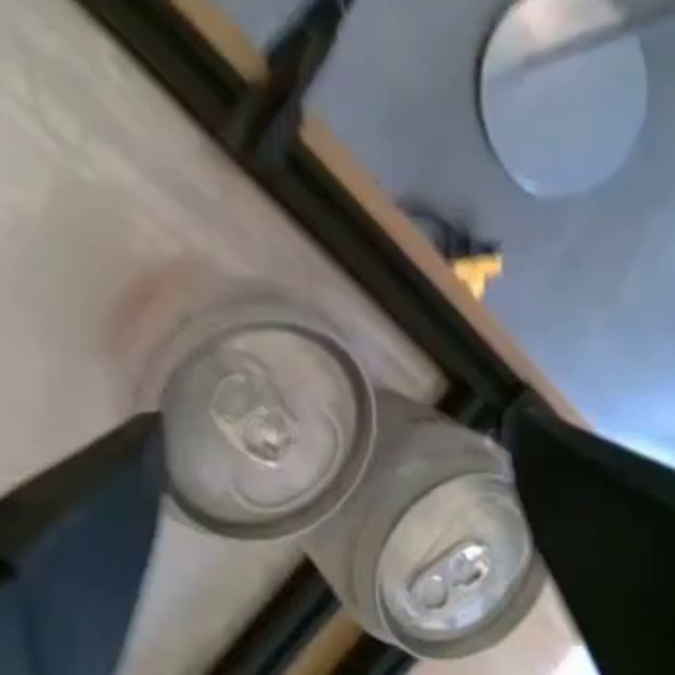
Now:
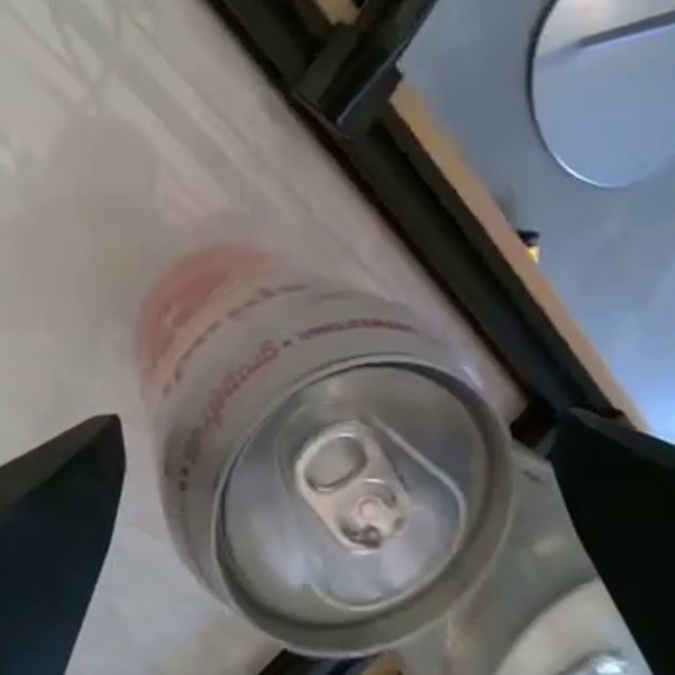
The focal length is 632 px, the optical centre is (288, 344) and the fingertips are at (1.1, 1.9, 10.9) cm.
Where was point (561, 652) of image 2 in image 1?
[433, 541]
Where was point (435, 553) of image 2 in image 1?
[322, 468]
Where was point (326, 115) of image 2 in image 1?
[249, 156]
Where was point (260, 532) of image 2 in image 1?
[190, 454]
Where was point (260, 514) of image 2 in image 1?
[189, 441]
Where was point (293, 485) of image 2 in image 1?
[209, 417]
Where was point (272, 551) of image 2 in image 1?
[199, 467]
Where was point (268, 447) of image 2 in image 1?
[188, 391]
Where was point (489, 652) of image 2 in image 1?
[376, 543]
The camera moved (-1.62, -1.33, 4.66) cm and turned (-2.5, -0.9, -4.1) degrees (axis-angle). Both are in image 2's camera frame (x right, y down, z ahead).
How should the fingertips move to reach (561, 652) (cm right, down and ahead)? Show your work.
Match in image 1: (433, 541)
Lens distortion: small
Without the rotation = (433, 541) rotated by (2.5, 0.9, 4.1) degrees = (428, 522)
Disparity in x = 428 - 561 = -133 px
Pixels from centre = 428 - 288 = 140 px
Depth = (focal length × move right - pixels from centre × move ahead) / disparity = (632 × (-1.62) - 140 × 4.66) / (-133) = (-1023.84 - 652.4) / (-133) = -1676.24 / (-133) = 12.6 cm
Right of the camera = (x - centre x) × depth / focal length = (561 - 288) × 12.6 / 632 = 5.4 cm
Down from the camera = (y - centre y) × depth / focal length = (652 - 344) × 12.6 / 632 = 6.1 cm
From the fingertips = (right, down, depth) - fingertips = (5.4, 6.1, 12.6) - (1.1, 1.9, 10.9) = (4.3, 4.2, 1.7) cm
Would the fingertips close on that exact spot? no
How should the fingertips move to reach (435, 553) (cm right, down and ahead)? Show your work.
Match in image 1: (322, 468)
Lens distortion: small
Without the rotation = (322, 468) rotated by (2.5, 0.9, 4.1) degrees = (324, 442)
Disparity in x = 324 - 435 = -111 px
Pixels from centre = 324 - 288 = 36 px
Depth = (focal length × move right - pixels from centre × move ahead) / disparity = (632 × (-1.62) - 36 × 4.66) / (-111) = (-1023.84 - 167.76) / (-111) = -1191.6 / (-111) = 10.7 cm
Right of the camera = (x - centre x) × depth / focal length = (435 - 288) × 10.7 / 632 = 2.5 cm
Down from the camera = (y - centre y) × depth / focal length = (553 - 344) × 10.7 / 632 = 3.5 cm
From the fingertips = (right, down, depth) - fingertips = (2.5, 3.5, 10.7) - (1.1, 1.9, 10.9) = (1.4, 1.6, -0.2) cm
Would the fingertips close on that exact spot? maybe
